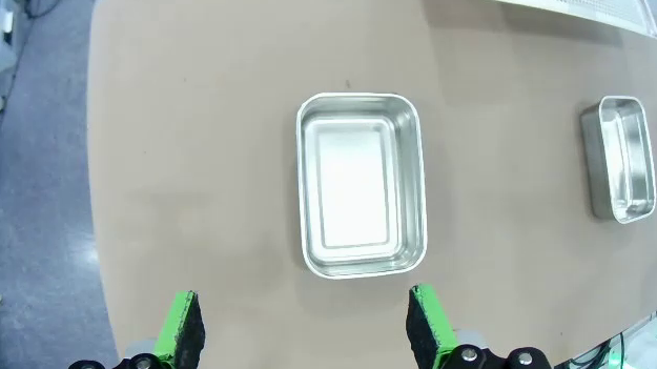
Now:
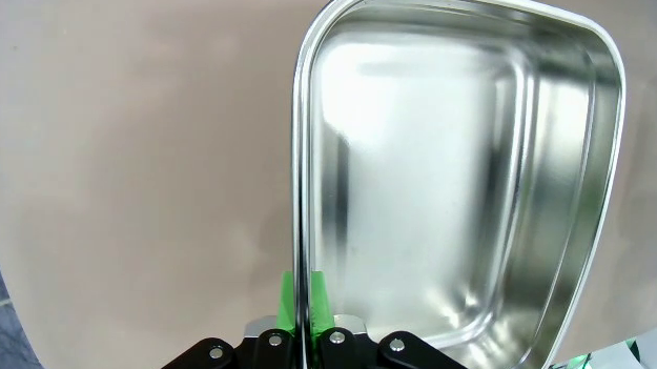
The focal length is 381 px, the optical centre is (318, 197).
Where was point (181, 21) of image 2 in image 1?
[281, 132]
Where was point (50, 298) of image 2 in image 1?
hidden
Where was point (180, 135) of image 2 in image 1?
[288, 208]
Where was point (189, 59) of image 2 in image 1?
[290, 157]
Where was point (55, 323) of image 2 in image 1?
out of view
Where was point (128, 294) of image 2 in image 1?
[248, 343]
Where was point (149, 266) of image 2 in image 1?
[268, 314]
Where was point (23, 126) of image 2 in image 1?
[156, 214]
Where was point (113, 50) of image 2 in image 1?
[233, 155]
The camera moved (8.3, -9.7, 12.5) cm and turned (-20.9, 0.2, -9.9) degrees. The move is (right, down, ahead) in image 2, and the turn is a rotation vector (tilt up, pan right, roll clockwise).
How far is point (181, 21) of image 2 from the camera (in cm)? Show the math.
Match in image 1: (281, 132)
Lens distortion: too large to triangulate
Estimated depth ≈ 24.6 cm
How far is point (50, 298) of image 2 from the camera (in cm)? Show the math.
Match in image 1: hidden, so can't triangulate
Estimated depth ≈ 32.2 cm
